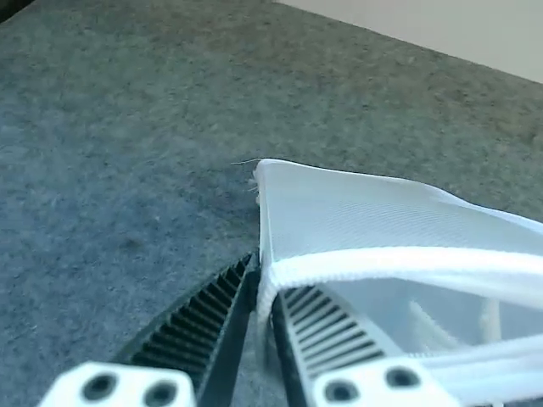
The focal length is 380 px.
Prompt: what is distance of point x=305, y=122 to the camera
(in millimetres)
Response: 395 mm

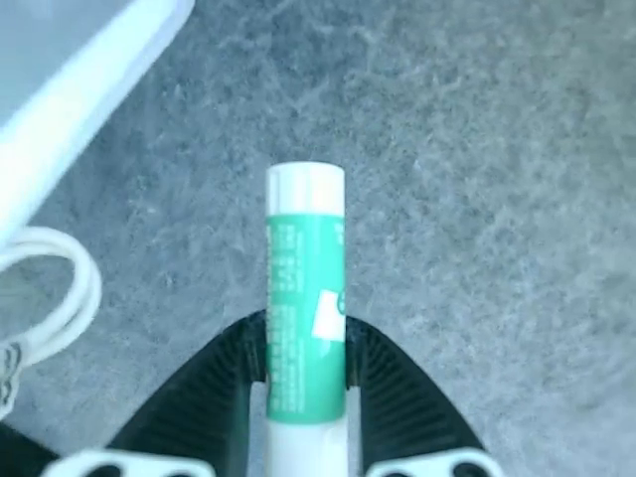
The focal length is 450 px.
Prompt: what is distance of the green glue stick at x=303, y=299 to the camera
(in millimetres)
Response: 108 mm

